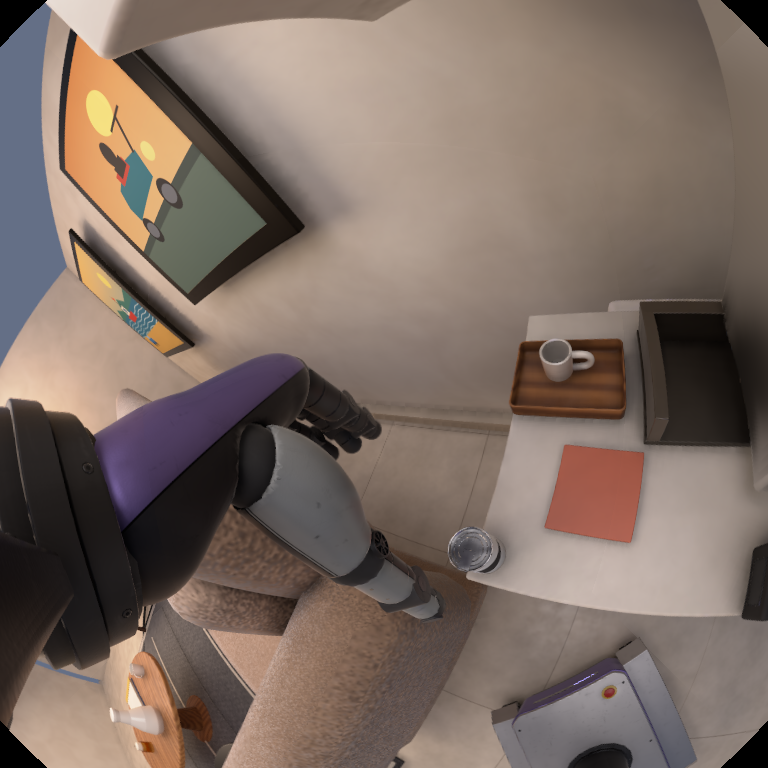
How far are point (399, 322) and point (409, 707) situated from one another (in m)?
1.135

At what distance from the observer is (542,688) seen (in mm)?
617

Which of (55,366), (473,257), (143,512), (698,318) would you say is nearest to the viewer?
(143,512)

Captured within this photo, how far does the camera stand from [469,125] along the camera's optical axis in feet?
1.441

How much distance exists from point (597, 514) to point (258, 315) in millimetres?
1563

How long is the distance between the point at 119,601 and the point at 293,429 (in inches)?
9.92

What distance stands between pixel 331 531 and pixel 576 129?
2.282 feet

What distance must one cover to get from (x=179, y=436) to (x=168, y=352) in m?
3.198

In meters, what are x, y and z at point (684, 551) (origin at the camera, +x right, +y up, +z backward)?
(0.357, -0.199, -0.199)

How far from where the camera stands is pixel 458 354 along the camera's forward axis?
1.128 metres

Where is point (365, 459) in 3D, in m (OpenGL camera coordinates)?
(-0.109, -0.445, -1.774)

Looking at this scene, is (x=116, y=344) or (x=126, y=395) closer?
(x=126, y=395)

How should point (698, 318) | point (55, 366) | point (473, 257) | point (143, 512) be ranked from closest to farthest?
point (143, 512) < point (698, 318) < point (473, 257) < point (55, 366)

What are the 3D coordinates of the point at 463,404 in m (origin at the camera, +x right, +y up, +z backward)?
(0.384, -0.099, -1.449)

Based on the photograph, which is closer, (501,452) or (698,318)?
(698,318)

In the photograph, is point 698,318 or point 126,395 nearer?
point 698,318

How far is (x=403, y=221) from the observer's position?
71.8 cm

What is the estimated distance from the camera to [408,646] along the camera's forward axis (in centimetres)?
34.6

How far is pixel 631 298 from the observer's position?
59.4 cm

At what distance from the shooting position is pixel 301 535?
0.122 m

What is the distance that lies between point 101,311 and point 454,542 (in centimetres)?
444.8

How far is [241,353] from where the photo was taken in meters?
2.053

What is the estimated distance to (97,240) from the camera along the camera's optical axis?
1.353 m
